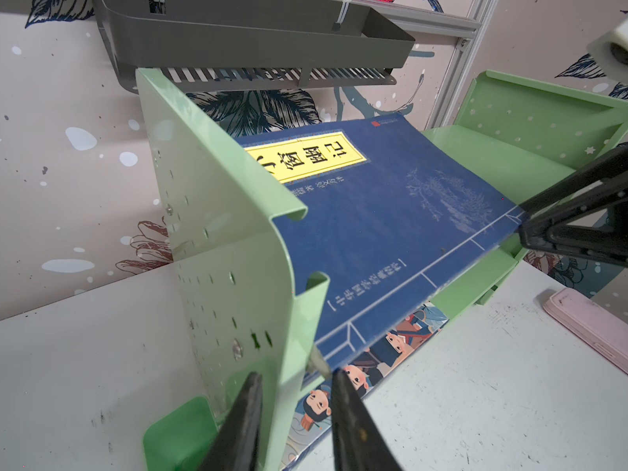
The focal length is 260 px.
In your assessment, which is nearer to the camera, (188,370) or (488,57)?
(188,370)

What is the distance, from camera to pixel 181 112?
114mm

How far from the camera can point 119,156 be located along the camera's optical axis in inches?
15.09

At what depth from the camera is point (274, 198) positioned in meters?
0.07

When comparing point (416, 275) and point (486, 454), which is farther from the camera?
point (486, 454)

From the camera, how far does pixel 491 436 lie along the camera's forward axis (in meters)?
0.39

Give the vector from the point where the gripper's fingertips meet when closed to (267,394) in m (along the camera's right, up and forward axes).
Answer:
(-0.012, -0.013, 0.015)

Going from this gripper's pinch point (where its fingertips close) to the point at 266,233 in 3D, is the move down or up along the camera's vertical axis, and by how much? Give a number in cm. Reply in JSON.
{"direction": "up", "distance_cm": 4.9}

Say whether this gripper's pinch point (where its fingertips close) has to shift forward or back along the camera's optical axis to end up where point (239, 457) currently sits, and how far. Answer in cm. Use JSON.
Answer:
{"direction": "back", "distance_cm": 3.2}

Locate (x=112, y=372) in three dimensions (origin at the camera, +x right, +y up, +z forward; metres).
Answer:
(-0.282, -0.179, 0.354)

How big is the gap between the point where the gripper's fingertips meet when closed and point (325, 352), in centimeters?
1.6

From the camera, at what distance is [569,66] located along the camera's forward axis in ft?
1.91

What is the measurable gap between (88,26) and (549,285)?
3.074ft

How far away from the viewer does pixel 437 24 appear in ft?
1.94

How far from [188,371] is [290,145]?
0.35 metres

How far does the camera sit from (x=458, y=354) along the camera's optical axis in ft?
1.55

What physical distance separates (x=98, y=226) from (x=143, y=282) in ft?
0.39

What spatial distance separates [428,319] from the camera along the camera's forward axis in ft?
1.04

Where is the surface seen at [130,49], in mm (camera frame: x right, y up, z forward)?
(-156, 147, 210)

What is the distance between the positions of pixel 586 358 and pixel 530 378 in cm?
13.8

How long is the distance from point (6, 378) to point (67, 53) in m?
0.40

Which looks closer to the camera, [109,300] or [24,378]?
[24,378]

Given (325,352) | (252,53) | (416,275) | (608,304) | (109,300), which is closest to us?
(325,352)

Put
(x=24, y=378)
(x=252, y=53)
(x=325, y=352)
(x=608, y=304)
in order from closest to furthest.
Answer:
(x=325, y=352) < (x=252, y=53) < (x=24, y=378) < (x=608, y=304)

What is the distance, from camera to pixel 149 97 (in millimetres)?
152

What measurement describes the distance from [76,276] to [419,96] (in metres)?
0.87

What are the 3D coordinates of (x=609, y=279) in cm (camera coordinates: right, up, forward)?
(65.0, -9.0, 64.0)
